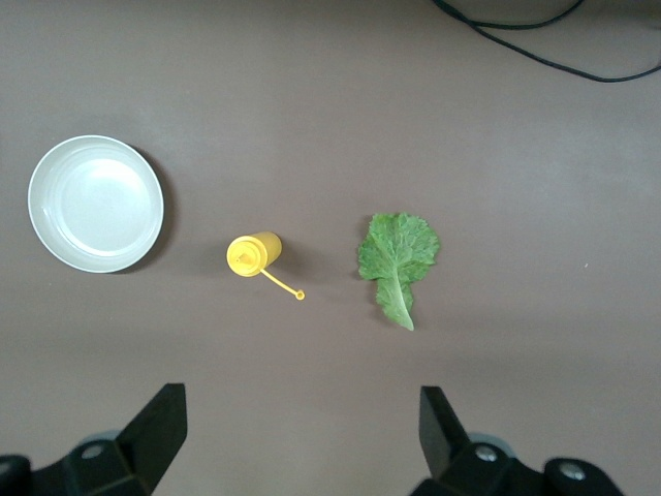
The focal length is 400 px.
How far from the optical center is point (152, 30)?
0.575 meters

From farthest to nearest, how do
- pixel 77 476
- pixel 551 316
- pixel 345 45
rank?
pixel 551 316 → pixel 345 45 → pixel 77 476

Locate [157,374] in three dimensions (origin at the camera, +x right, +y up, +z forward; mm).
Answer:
(-279, -198, 630)

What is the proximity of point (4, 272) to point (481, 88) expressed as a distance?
0.776 meters

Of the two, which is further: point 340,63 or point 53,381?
point 53,381

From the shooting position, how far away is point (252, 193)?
599 millimetres

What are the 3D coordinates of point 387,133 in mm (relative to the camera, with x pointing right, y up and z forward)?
(80, 171, 588)

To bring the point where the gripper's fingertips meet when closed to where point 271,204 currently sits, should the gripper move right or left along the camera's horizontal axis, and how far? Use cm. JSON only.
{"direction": "left", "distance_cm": 8.2}

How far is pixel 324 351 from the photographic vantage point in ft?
2.048

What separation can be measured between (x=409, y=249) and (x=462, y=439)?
0.482 metres

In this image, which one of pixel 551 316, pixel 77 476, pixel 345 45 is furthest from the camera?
pixel 551 316

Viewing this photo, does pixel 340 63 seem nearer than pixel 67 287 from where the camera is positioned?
Yes

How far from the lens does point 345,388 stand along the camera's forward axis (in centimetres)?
63.0

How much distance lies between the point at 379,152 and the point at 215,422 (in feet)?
1.626

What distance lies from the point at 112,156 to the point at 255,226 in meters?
0.233

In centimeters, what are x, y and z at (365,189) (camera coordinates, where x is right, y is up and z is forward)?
(4.8, 9.0, 59.7)

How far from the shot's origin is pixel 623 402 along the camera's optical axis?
62.9 centimetres

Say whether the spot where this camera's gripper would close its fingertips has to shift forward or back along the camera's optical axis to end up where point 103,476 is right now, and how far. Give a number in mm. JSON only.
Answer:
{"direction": "back", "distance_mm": 69}

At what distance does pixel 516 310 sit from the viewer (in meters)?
0.615

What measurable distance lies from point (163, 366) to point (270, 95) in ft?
1.471

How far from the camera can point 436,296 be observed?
61.4cm

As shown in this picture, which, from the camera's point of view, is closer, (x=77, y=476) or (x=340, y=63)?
(x=77, y=476)

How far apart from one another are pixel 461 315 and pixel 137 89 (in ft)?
1.943

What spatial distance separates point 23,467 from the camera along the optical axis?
10.4 centimetres

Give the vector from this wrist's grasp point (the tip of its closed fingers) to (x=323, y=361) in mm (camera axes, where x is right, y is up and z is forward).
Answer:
(-4, -114, 462)

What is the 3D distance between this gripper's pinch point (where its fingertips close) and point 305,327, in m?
0.462

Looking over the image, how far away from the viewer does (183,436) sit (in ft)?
0.487
